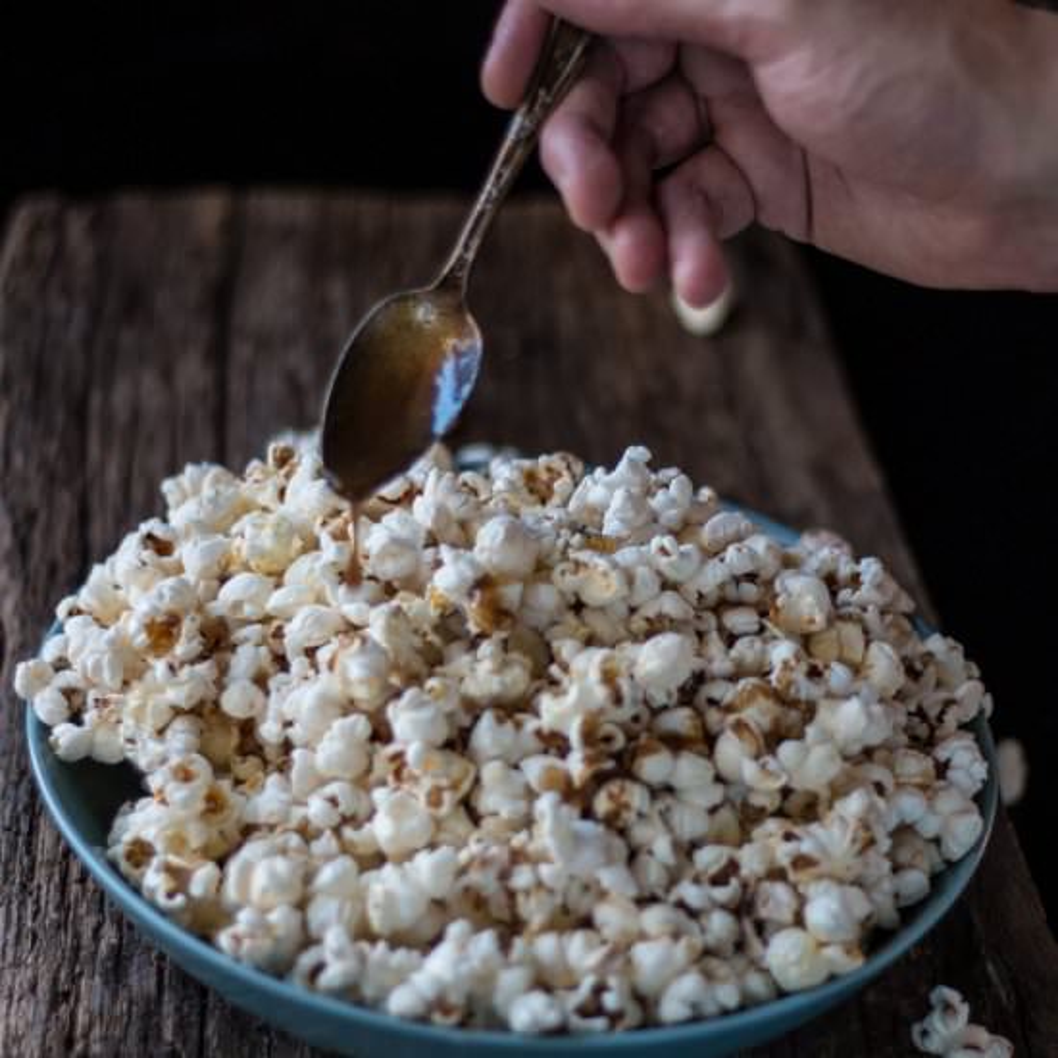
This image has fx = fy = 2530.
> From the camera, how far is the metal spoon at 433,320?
I'd say 647 mm.
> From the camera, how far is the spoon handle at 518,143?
I'd say 652 mm.
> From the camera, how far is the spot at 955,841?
I'd say 560 mm.
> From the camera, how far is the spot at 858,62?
I'd say 616 mm.
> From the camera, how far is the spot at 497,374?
I'd say 853 mm.
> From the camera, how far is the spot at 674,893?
I'd say 535 mm.
